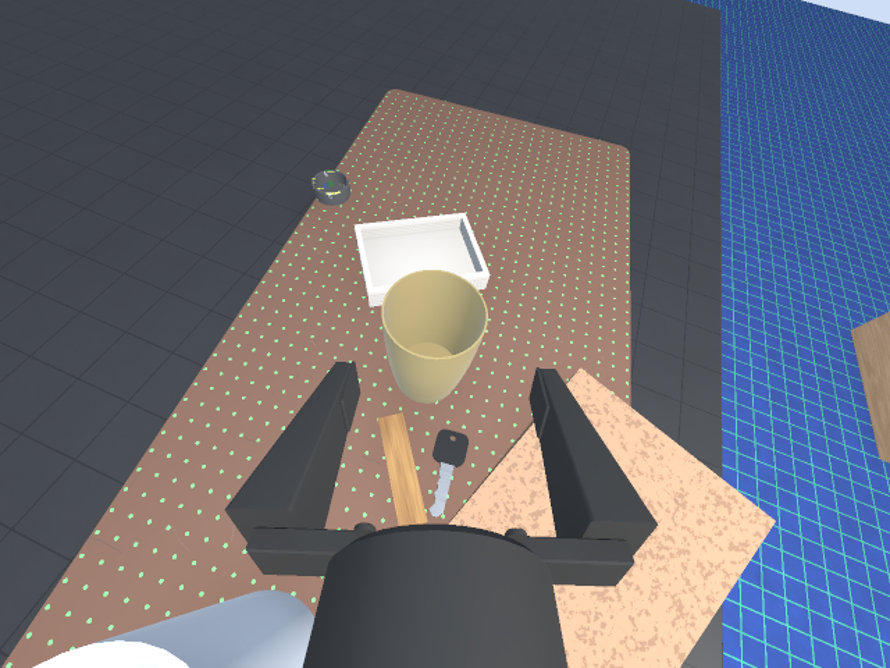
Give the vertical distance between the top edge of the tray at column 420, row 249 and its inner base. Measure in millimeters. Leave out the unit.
14

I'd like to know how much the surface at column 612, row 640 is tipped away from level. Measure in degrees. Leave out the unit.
16

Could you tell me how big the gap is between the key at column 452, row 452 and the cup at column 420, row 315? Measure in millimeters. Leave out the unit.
19

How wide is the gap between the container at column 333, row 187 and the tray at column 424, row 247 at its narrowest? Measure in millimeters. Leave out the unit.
45

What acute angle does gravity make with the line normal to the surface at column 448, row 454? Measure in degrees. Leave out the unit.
1

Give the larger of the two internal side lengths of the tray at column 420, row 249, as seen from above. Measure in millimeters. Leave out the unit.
85

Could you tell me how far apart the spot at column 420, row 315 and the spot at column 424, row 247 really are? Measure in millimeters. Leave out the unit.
96

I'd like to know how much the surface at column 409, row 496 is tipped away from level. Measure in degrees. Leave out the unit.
0

